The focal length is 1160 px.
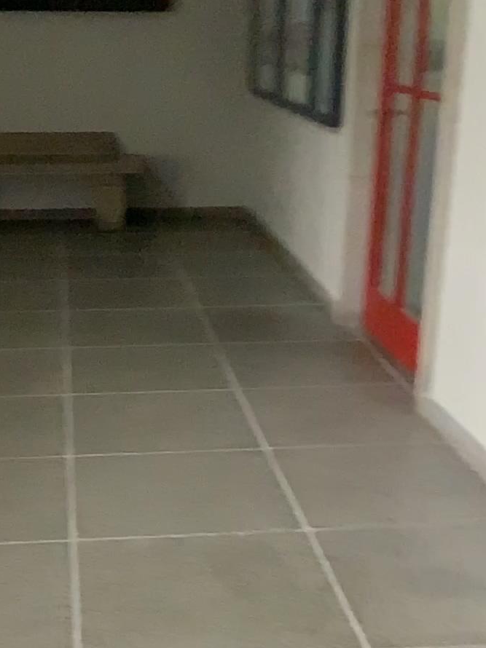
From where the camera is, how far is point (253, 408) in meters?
4.39

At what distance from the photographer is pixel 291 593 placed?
117 inches

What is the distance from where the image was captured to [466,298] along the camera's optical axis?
394 cm

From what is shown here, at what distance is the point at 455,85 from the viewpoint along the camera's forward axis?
4.06 m

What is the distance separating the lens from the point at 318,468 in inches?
150

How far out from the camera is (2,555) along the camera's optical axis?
313cm

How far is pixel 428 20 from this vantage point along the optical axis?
4.29m

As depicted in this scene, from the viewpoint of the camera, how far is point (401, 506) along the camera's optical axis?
139 inches

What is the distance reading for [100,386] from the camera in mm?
4606

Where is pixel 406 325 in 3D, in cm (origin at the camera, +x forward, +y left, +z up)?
(457, -63, -1)
